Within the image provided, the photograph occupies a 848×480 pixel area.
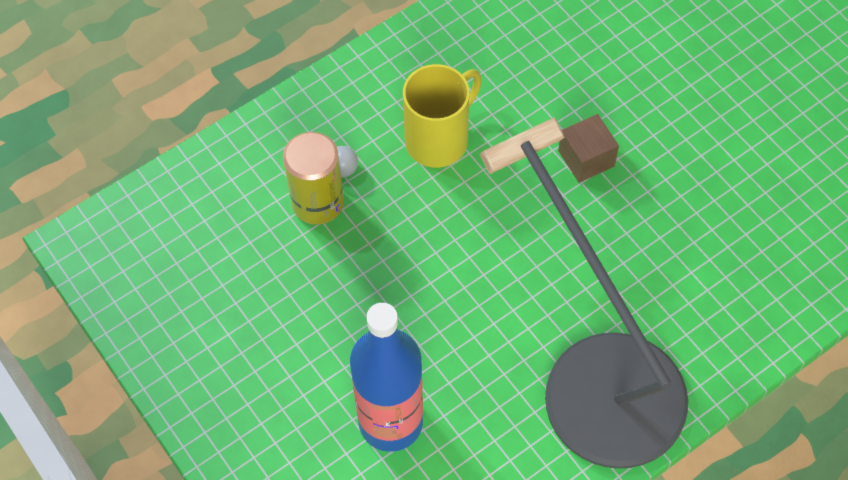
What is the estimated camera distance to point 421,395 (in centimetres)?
160.2

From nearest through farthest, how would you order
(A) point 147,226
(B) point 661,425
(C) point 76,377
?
1. (B) point 661,425
2. (A) point 147,226
3. (C) point 76,377

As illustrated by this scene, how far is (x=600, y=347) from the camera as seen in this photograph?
5.643 feet

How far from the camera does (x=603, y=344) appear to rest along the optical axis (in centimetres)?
172.2

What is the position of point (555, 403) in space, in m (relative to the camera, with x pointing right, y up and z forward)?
(0.153, -0.190, 1.689)

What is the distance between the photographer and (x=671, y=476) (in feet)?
7.83

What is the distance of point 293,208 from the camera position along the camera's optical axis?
5.945 feet

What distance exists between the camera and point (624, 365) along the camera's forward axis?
1.71m

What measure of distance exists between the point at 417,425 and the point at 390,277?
0.700 feet

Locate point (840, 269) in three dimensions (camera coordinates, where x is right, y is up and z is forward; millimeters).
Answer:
(512, -36, 1784)

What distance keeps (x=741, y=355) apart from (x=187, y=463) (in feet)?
2.18

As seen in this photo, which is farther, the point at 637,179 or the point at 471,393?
the point at 637,179

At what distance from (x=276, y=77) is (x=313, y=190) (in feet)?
3.45

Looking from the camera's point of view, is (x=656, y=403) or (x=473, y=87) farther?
(x=473, y=87)

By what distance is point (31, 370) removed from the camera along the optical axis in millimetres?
2482

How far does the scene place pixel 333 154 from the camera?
172.3 centimetres

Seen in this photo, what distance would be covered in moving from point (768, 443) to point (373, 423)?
1030 millimetres
